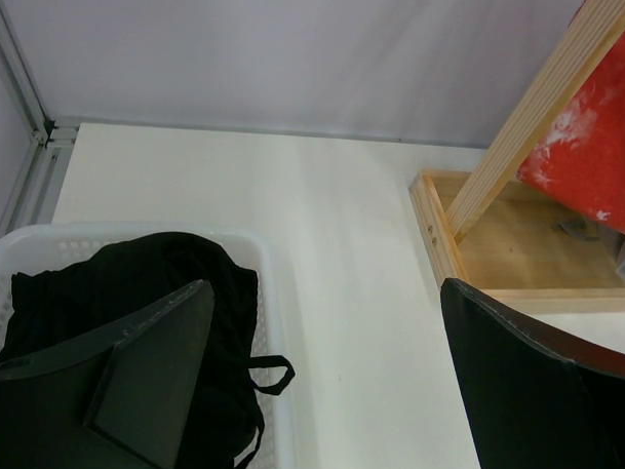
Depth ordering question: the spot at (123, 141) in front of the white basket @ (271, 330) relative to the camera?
no
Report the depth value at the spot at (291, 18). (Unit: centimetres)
~57.4 centimetres
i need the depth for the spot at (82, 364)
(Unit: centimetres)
~7.4 centimetres
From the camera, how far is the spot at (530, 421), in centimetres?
~8.2 centimetres
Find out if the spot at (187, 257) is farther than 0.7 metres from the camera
no
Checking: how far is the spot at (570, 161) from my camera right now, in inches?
~19.1 inches
